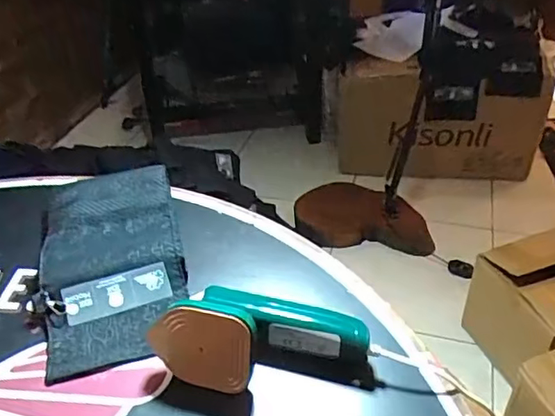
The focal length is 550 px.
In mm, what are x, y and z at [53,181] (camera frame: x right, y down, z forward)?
(-308, -36, 760)

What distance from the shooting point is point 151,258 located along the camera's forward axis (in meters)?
0.578

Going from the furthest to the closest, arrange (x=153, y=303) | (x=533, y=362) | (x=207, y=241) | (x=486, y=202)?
(x=486, y=202) → (x=533, y=362) → (x=207, y=241) → (x=153, y=303)

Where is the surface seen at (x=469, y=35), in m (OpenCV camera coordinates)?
(0.548, -0.492, 1.572)

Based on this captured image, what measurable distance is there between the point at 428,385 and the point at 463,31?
1.357 metres

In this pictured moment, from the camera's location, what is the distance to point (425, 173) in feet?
5.174

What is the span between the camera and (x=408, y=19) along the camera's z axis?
5.248 feet

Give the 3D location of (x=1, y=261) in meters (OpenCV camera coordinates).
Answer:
(-0.332, 0.065, 0.662)

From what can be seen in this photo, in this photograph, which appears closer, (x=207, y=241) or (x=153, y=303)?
(x=153, y=303)

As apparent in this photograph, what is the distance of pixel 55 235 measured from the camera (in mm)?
613

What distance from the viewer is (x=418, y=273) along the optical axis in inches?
53.57

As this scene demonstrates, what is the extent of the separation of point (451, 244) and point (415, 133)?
0.326 metres

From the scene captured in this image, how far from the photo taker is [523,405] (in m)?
0.895

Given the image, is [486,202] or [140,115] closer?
[486,202]

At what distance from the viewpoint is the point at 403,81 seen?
150.2 centimetres

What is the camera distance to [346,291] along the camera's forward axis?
0.589 meters

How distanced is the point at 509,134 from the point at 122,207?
120.1 centimetres

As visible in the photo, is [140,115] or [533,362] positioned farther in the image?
[140,115]

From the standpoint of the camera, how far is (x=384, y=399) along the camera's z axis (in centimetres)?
48.0

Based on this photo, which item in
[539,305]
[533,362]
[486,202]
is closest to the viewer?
[533,362]

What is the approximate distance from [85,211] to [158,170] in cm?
10.5

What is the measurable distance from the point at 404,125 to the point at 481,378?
0.676 m

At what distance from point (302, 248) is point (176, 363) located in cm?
22.1
